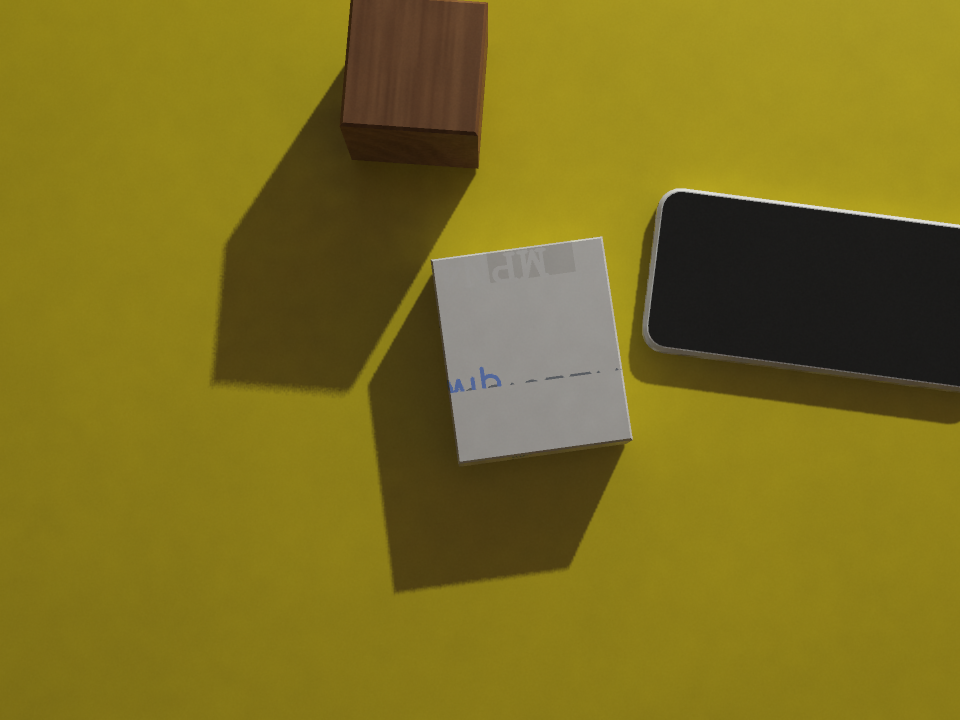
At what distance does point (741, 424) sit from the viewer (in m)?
0.61

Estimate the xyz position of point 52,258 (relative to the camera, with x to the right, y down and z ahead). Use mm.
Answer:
(-183, -44, 619)

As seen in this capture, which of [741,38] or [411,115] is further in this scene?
[741,38]

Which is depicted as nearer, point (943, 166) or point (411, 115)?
point (411, 115)

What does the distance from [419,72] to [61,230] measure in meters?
0.17

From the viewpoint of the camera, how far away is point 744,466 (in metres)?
0.61

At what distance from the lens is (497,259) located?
0.59 metres

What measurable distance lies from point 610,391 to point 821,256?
11.1 cm

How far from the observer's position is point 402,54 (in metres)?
0.57

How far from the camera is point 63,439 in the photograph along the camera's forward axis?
2.003 ft

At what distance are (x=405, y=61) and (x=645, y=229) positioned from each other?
12.8cm

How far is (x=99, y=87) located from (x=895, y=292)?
1.157ft

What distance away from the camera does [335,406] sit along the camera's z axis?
0.61 meters

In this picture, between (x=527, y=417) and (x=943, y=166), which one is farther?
(x=943, y=166)

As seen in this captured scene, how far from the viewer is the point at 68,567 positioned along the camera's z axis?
0.60 meters

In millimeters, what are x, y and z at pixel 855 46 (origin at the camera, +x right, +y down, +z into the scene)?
(164, -137, 629)

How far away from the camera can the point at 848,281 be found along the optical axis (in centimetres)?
60.9
